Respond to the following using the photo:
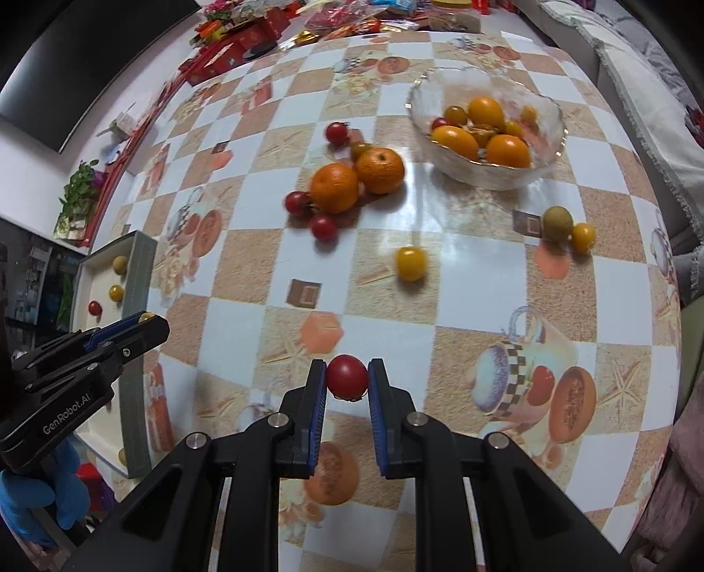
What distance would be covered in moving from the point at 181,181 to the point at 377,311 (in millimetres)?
315

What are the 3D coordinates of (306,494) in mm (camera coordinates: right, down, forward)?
(-29, 144, 162)

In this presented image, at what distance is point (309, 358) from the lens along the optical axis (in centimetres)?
18.6

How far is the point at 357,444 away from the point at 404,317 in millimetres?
91

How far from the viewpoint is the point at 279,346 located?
0.637 feet

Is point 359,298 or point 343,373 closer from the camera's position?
point 343,373

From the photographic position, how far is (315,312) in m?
0.192

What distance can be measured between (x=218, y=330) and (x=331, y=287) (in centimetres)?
10.7

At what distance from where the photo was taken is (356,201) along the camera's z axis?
20.4cm

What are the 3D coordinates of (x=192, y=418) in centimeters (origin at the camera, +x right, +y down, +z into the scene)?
(-14.1, 10.8, 20.4)

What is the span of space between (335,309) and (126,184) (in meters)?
1.741

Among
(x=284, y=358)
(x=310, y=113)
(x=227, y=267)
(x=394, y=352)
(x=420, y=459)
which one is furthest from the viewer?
(x=310, y=113)

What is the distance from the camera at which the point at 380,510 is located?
5.73 inches

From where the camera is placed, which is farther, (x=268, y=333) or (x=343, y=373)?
(x=268, y=333)

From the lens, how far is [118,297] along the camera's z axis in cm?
25.7

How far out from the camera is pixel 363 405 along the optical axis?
16.8 cm

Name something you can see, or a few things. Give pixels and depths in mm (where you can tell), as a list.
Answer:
- red cherry tomato (347,377): 112 mm
- greenish fruit (558,223): 136 mm
- glass bowl (546,108)

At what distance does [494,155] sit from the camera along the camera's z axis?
154 mm
